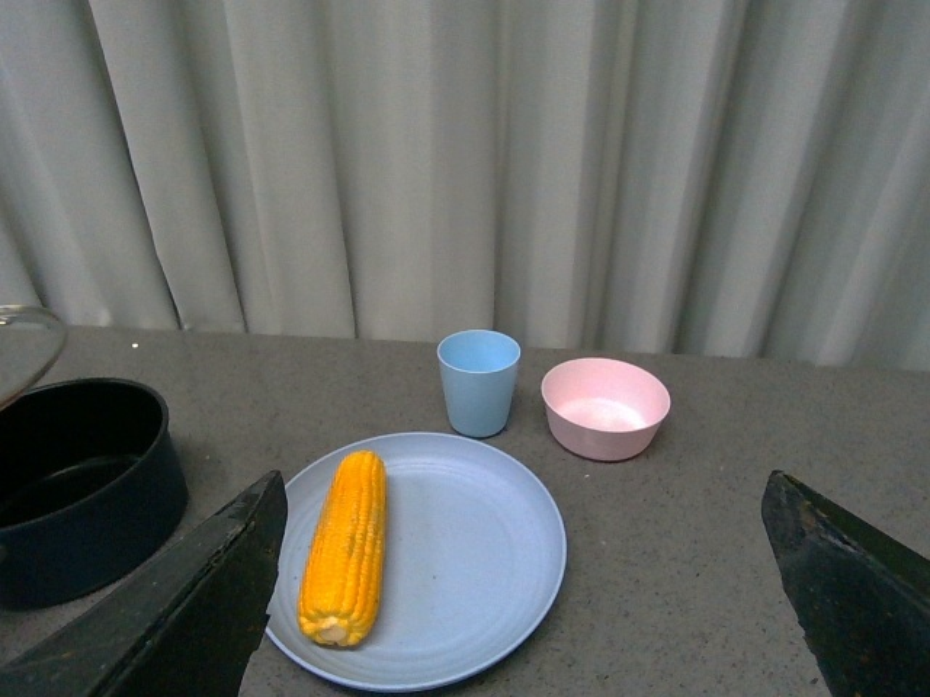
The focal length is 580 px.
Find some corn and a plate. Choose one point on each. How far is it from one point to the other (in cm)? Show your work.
Corn: pixel (340, 588), depth ~ 35.8 cm
Plate: pixel (475, 530), depth ~ 45.3 cm
Gap across the image ~ 8.6 cm
Depth gap = 45.3 - 35.8 = 9.5 cm
Straight-line distance = sqrt(gap across the image**2 + depth gap**2) = sqrt(8.6**2 + 9.5**2) = 12.8 cm
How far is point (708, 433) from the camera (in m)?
0.570
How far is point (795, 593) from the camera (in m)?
0.091
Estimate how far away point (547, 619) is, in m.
0.391
